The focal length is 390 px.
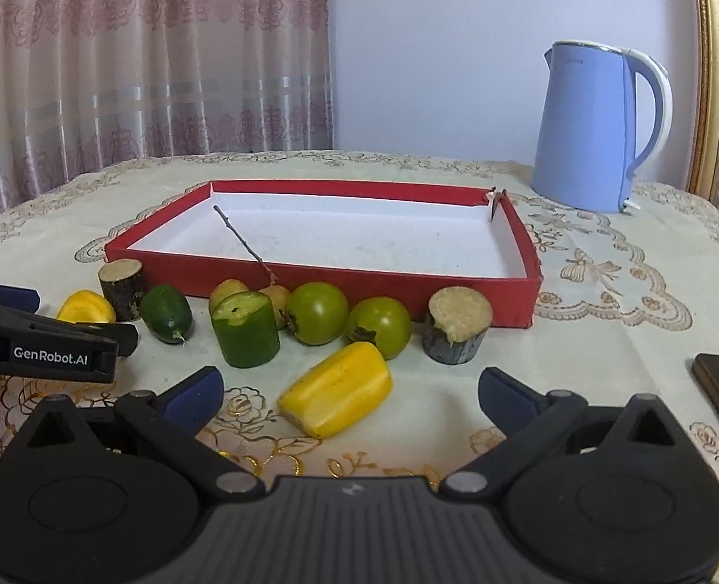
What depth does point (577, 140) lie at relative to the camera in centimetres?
43.6

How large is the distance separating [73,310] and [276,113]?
1262mm

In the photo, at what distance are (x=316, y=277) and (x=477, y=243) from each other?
178mm

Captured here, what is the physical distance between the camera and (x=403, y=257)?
1.058ft

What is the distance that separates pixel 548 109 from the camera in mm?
466

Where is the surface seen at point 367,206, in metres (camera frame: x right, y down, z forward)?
(0.008, -0.088, 0.402)

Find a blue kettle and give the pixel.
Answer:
(584, 125)

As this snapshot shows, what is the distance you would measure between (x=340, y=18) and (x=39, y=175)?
114.5 centimetres

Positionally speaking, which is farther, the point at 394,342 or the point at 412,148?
the point at 412,148

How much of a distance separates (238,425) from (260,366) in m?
0.047

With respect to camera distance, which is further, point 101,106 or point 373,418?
point 101,106

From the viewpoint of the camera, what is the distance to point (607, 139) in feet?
1.359

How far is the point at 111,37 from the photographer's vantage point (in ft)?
2.395

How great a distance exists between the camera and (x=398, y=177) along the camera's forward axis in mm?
549

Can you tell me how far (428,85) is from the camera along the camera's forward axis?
1.187 m

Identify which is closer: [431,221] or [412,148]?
[431,221]

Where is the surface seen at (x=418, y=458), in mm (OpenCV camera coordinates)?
(25, 70, 153)

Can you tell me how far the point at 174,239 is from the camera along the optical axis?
357 millimetres
